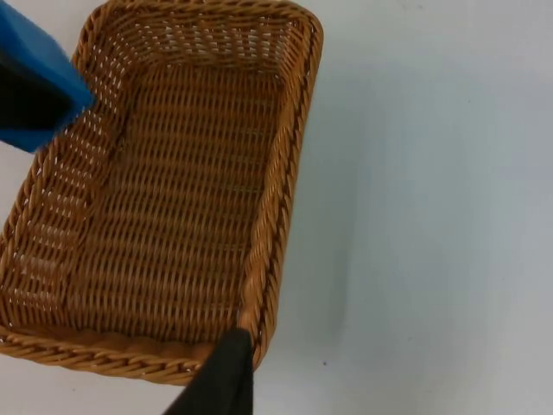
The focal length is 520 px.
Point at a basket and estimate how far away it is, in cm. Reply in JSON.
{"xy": [277, 216], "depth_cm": 35.1}
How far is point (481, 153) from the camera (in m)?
0.43
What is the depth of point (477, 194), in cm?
42.1
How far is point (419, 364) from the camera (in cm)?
37.3
